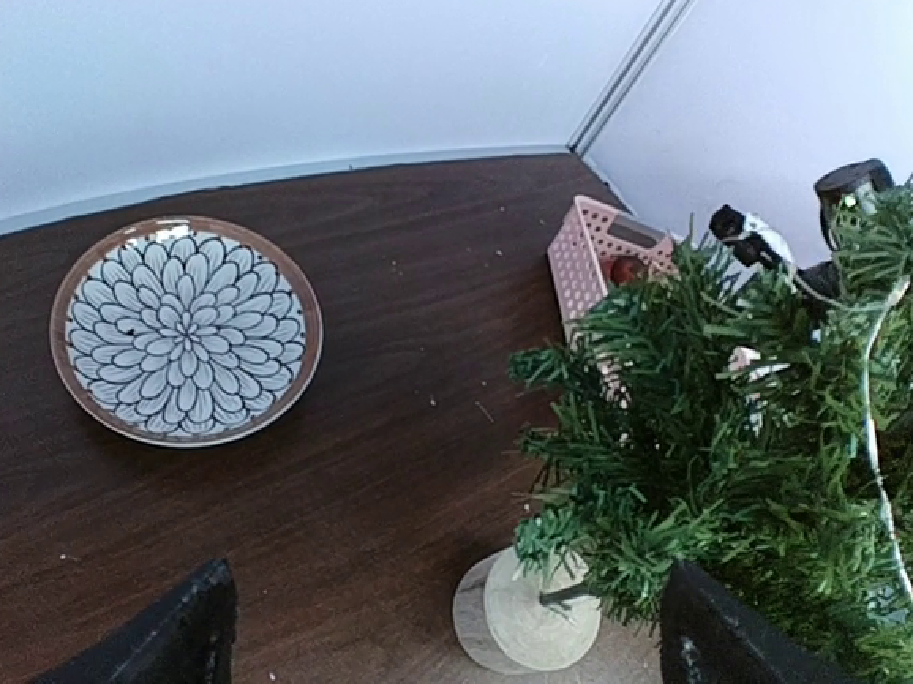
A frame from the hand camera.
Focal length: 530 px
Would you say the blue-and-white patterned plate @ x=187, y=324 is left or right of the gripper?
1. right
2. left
2. left
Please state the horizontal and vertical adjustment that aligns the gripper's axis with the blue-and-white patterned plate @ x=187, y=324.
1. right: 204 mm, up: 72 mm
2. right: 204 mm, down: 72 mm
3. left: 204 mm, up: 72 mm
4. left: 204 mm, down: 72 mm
4. left: 204 mm, down: 72 mm
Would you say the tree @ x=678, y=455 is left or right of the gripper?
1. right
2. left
1. right
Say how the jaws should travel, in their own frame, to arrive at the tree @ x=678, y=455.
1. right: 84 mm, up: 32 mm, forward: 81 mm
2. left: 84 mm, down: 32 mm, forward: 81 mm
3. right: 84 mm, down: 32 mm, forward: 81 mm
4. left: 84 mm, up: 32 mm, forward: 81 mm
3. right: 84 mm, down: 32 mm, forward: 81 mm
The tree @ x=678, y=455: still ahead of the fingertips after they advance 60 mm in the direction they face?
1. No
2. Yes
2. Yes
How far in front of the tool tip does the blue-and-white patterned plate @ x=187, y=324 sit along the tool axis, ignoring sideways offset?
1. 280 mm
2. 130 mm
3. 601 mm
1. 280 mm
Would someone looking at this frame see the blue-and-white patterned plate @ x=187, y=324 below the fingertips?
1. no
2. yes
1. no
